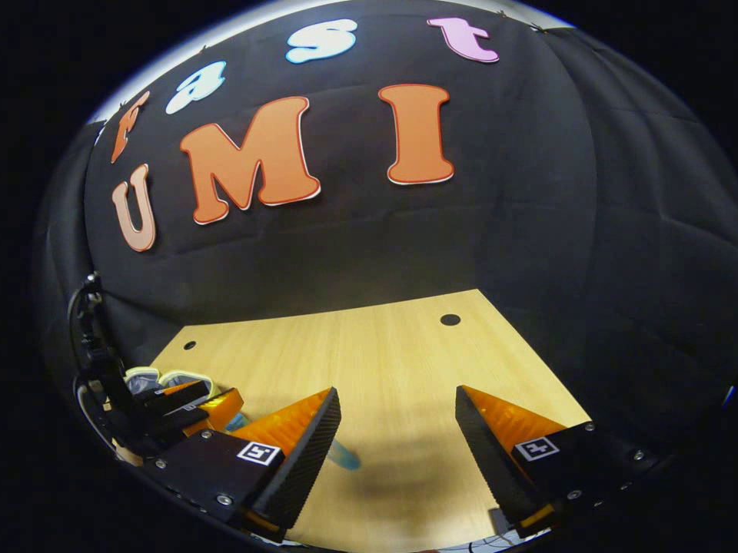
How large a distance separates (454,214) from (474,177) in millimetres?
129

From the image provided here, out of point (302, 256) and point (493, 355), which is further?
point (302, 256)

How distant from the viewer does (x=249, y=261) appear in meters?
0.636

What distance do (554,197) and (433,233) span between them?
1.386 ft

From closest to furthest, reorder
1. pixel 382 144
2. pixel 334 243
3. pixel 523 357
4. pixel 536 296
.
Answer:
1. pixel 523 357
2. pixel 382 144
3. pixel 334 243
4. pixel 536 296

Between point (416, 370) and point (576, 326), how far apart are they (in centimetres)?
61.1

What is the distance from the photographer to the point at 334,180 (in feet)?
1.765

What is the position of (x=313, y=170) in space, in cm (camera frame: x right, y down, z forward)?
(-13.5, -28.2, 51.8)

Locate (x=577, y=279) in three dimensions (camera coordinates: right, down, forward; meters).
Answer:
(0.672, 0.004, 0.585)

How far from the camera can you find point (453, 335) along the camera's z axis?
21.66 inches

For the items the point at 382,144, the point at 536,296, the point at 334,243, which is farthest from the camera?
the point at 536,296

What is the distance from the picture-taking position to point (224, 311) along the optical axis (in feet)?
2.380

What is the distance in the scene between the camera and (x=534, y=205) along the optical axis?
574mm

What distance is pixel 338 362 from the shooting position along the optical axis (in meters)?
0.523

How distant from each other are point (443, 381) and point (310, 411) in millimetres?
381

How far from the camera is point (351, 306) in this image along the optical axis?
742mm

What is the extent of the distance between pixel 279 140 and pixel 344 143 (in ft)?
0.513

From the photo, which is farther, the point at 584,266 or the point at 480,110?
the point at 584,266

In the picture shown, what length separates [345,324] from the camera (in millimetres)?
673

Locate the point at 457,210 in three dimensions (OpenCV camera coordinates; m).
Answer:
(0.229, -0.197, 0.593)

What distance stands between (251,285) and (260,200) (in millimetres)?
290

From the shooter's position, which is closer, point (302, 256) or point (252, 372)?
point (252, 372)

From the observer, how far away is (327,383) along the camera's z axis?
46.5 cm
